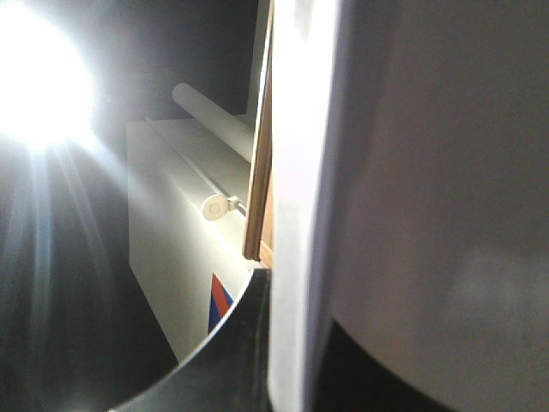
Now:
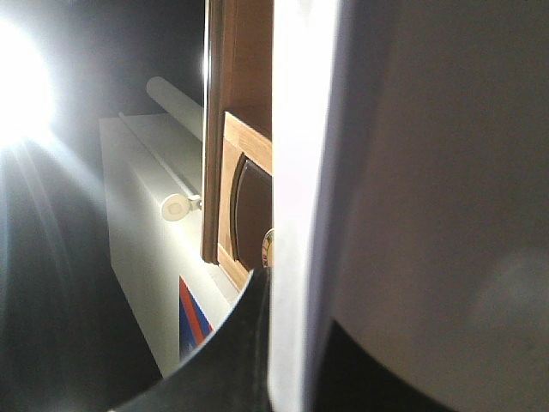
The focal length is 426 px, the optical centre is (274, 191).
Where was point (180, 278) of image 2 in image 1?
[213, 274]
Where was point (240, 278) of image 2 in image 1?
hidden
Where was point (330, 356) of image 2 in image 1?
on the gripper
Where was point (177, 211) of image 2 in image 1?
[216, 211]
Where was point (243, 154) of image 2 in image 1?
hidden
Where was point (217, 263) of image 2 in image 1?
[258, 259]
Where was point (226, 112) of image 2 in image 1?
hidden
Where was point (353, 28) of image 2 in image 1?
on the gripper
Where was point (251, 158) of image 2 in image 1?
hidden
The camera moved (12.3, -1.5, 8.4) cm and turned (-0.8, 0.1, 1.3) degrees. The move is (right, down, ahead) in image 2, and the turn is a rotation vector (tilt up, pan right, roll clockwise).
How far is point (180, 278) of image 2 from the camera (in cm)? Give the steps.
Match in image 1: (213, 274)
Lens distortion: small
Corrected for the turn = (213, 274) rotated by (0.8, -0.1, -1.3) degrees = (214, 269)
Shift in x = 214 - 180 = 34 px
Pixels from centre = 214 - 274 = -60 px
Depth = (focal length * move right - pixels from centre * move ahead) / shift = (426 * 12.3 - (-60) * 8.4) / 34 = (5239.8 - (-504)) / 34 = 5743.8 / 34 = 168.9 cm
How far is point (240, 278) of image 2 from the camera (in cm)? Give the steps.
Match in image 1: hidden, so can't triangulate
Depth by eye ≈ 114.2 cm
